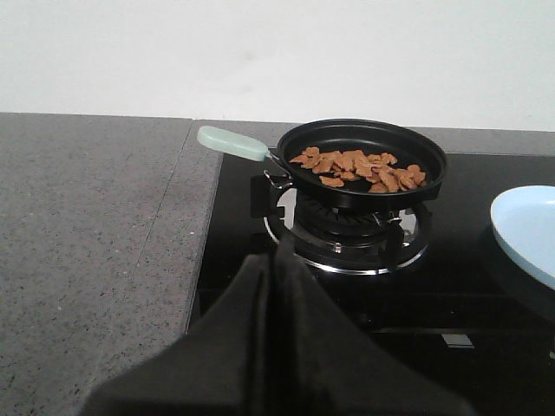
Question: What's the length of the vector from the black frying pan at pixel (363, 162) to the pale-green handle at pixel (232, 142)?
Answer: It's about 13.8 centimeters.

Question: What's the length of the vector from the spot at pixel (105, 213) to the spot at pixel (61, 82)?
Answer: It's about 30.0 centimeters.

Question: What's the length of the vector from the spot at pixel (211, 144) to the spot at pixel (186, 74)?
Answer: It's about 32.5 centimeters.

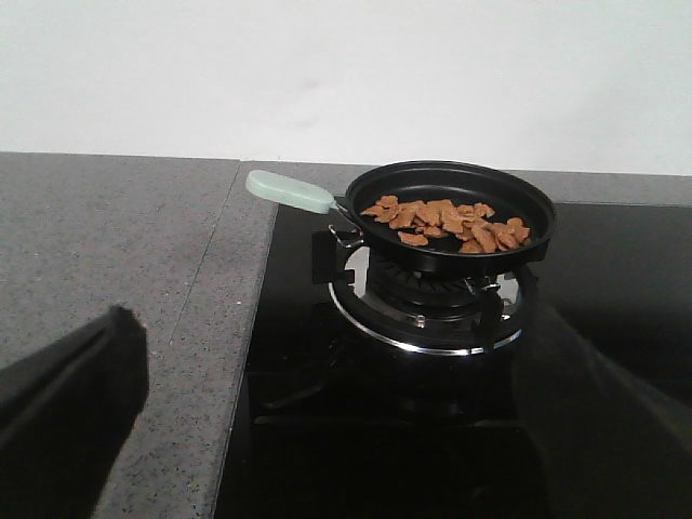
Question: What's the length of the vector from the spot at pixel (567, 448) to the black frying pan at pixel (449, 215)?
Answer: It's about 34.5 centimeters.

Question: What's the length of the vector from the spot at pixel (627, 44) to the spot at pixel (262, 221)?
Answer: It's about 46.9 centimeters.

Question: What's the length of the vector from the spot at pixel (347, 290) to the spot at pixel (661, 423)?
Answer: It's about 36.4 centimeters.

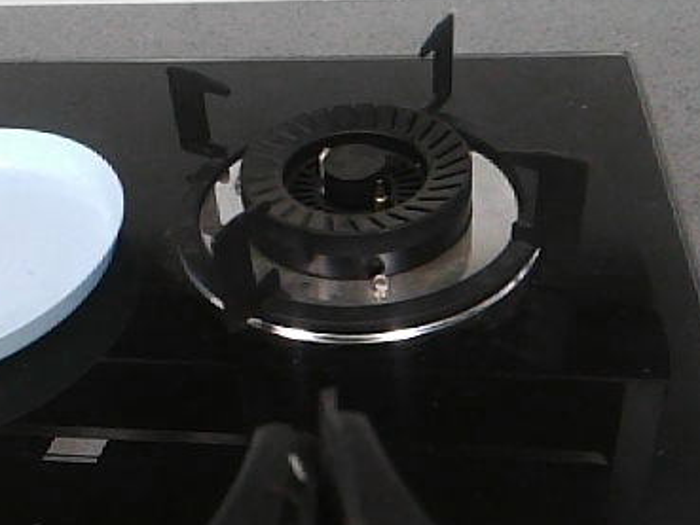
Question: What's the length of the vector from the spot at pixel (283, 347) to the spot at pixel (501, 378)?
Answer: It's about 9.0 centimeters.

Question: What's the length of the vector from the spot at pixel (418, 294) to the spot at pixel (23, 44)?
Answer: It's about 42.8 centimeters.

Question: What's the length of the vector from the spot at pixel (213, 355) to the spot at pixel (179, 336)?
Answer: It's about 2.1 centimeters.

